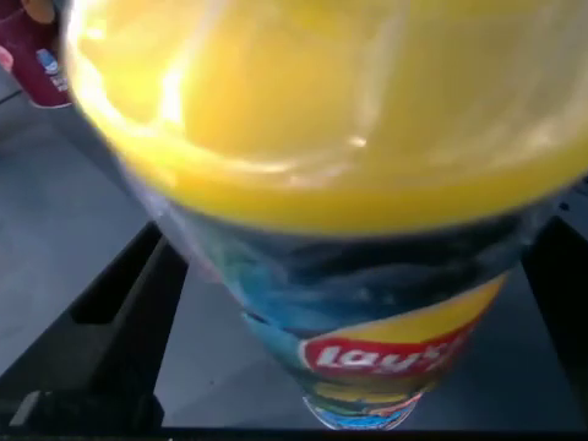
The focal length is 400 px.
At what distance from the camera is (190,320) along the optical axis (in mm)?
248

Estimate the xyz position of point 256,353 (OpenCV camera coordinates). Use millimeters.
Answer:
(-21, 76, 231)

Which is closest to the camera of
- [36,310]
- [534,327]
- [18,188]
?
[534,327]

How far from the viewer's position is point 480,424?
0.195 m

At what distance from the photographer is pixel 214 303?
0.253 meters

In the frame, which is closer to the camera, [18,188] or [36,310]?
[36,310]

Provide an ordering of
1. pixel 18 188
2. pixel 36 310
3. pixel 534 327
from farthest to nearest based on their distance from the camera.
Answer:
pixel 18 188 > pixel 36 310 > pixel 534 327

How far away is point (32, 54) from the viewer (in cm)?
33.4

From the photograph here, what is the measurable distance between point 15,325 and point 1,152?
174mm

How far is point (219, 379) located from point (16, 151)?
0.276 meters

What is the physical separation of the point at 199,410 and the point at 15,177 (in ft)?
0.828

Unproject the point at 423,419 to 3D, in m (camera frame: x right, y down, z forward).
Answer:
(0.065, 0.100, 0.197)

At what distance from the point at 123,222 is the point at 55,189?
72 millimetres

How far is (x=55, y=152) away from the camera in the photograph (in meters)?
0.351

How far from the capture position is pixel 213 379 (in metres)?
0.225

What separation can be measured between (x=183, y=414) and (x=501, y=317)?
0.597 ft

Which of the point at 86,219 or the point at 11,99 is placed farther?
the point at 11,99

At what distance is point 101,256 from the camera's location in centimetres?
28.3

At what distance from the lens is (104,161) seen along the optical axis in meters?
0.338

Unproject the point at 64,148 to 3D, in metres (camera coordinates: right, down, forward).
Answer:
(-0.193, -0.061, 0.353)

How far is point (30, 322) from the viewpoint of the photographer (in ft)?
0.850

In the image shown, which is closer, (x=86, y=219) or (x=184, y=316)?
(x=184, y=316)

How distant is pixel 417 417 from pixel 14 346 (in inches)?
9.26
